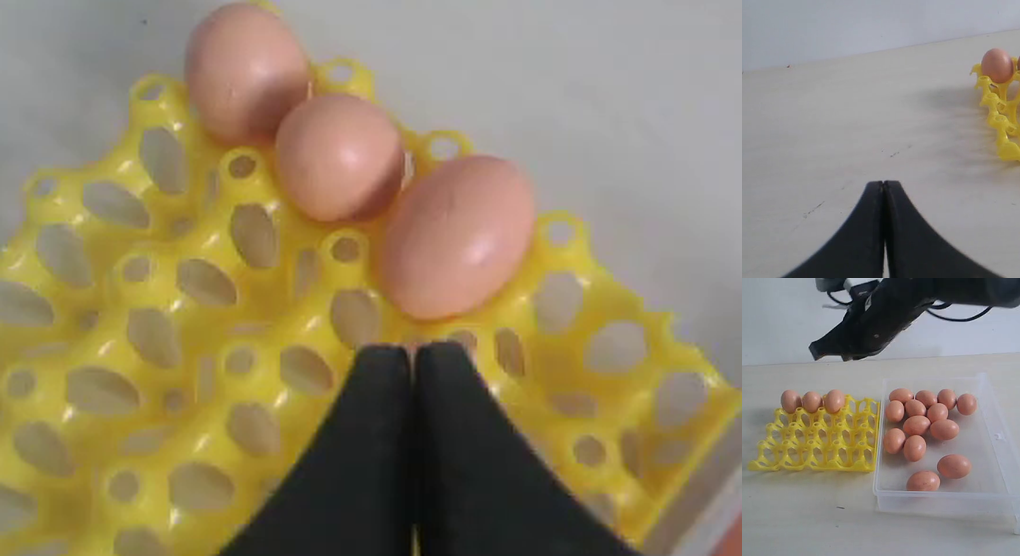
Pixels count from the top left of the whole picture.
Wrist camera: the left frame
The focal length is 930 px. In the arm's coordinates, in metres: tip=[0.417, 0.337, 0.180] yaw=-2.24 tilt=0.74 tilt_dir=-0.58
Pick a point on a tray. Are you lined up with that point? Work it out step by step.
Tray: pixel (82, 381)
Spot straight below the gripper: (439, 484)
Gap right in the image ≈ -0.115 m
Gap up in the image ≈ 0.030 m
Image right, in the arm's axes = (cos(yaw), sin(yaw)) = (cos(-2.24), sin(-2.24)) = (-0.620, -0.784)
Image up, in the arm's axes = (-sin(yaw), cos(yaw)) = (0.784, -0.620)
Move = gap right × image right + gap up × image up = -0.115 × (-0.620, -0.784) + 0.030 × (0.784, -0.620) = (0.095, 0.072) m
Target = tip + move = (0.417, 0.337) + (0.095, 0.072) = (0.512, 0.409) m
Length of the move = √(0.095² + 0.072²) = 0.119 m
Lined up (within 0.02 m)? 0.119 ≥ 0.02, so no
